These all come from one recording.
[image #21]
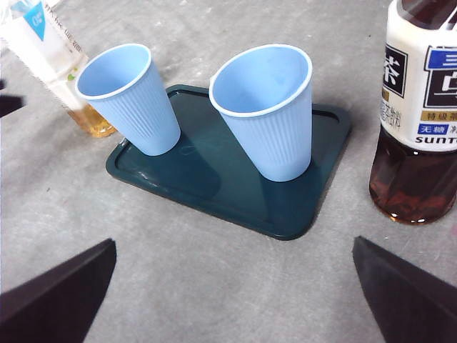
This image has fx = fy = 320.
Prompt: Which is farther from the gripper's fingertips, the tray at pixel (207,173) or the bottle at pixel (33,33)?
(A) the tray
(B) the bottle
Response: B

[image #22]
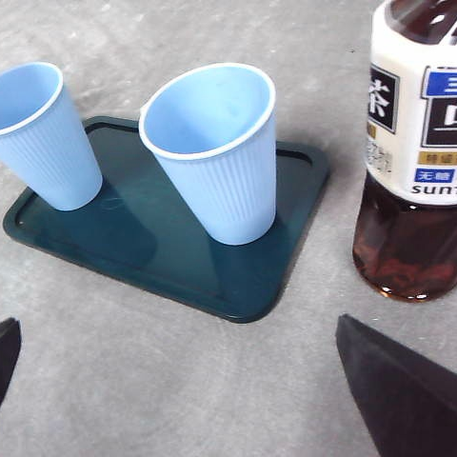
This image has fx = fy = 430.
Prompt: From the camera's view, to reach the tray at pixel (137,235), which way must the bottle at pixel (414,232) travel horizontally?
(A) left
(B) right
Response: A

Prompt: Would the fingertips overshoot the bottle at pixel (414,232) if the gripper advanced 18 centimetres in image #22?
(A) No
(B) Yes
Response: B

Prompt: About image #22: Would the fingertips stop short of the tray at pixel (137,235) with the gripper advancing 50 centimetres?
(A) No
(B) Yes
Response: A

